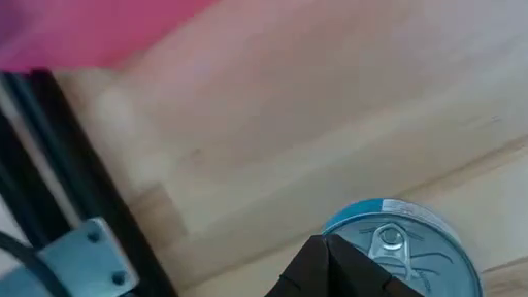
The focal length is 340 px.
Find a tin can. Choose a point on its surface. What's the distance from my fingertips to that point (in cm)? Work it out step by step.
Where the fingertips would meet: pixel (326, 247), depth ≈ 11.0 cm
Tin can: pixel (390, 227), depth ≈ 15.3 cm
Ahead = object depth - fingertip depth = 15.3 - 11.0 = 4.3 cm
Right of the fingertips ≈ 3.3 cm
Down from the fingertips ≈ -0.1 cm
Distance = sqrt(ahead^2 + right^2 + down^2) = sqrt(4.3^2 + 3.3^2 + (-0.1)^2) = 5.4 cm
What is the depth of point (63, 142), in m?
0.21
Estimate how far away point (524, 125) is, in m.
0.16
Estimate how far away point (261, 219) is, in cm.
20.3
